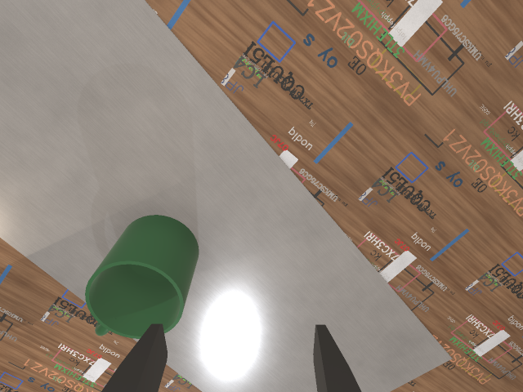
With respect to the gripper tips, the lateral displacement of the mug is 11 cm to the left.
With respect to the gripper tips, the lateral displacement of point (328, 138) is 6 cm to the right.
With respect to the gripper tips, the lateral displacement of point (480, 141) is 20 cm to the right.
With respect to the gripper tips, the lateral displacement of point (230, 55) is 2 cm to the left.
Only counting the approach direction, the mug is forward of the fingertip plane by 19 cm.
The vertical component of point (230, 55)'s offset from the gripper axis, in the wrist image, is 7 cm up.
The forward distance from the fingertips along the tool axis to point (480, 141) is 22 cm.
